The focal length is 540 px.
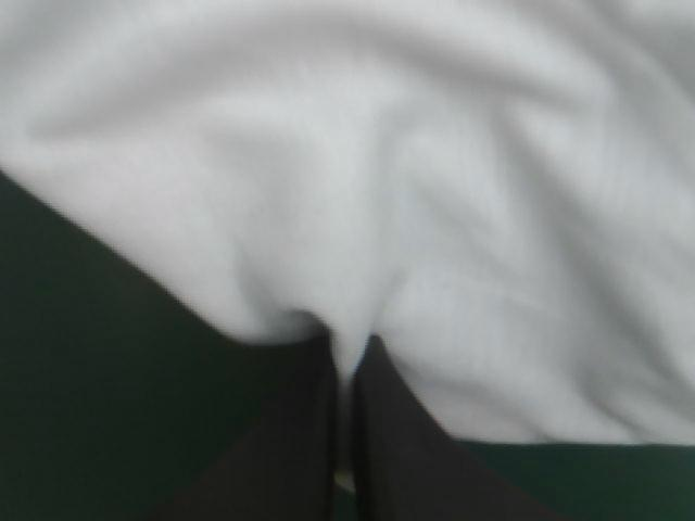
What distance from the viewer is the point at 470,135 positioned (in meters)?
0.116

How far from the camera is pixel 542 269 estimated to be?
0.122 metres

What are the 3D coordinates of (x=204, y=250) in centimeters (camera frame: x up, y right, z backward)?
(-0.4, -3.0, -11.7)

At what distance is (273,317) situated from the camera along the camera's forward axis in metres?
0.119

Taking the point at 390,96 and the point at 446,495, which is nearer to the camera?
the point at 446,495

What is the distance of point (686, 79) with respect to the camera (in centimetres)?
11.1

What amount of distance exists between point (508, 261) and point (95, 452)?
0.124 metres

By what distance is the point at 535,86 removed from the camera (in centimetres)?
11.2

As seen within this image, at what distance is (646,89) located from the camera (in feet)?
0.370

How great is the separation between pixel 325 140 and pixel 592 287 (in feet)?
0.223

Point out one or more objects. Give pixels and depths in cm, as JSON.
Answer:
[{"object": "cloth", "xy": [358, 207], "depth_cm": 11.5}]

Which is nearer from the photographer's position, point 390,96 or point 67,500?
point 390,96

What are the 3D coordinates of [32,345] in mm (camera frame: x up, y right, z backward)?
(-30, -83, -145)

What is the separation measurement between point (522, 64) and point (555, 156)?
0.020 m

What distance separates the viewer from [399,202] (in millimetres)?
117

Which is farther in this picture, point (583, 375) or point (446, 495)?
point (583, 375)

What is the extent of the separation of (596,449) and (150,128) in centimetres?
13.4

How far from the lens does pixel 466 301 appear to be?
0.122 m
